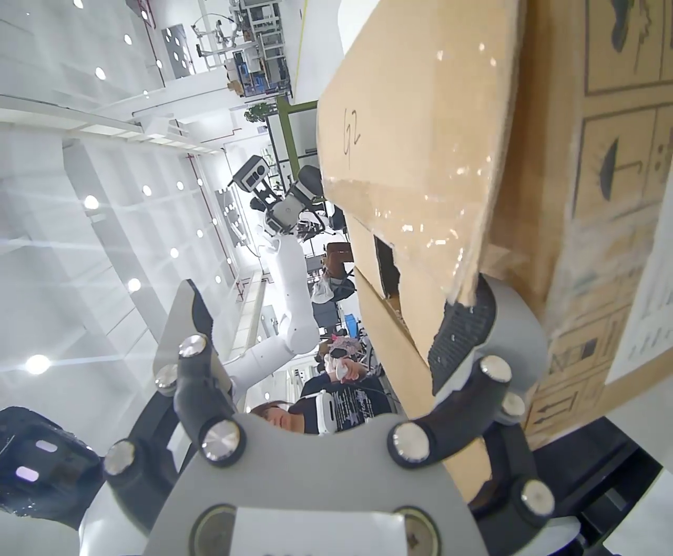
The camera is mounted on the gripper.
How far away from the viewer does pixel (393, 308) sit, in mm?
272 millimetres

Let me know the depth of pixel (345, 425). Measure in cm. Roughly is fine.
98 centimetres

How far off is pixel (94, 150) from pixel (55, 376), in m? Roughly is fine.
3.87 metres

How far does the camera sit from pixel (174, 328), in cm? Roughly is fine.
9 centimetres

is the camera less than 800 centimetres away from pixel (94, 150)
Yep

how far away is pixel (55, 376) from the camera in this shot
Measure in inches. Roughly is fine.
129 inches

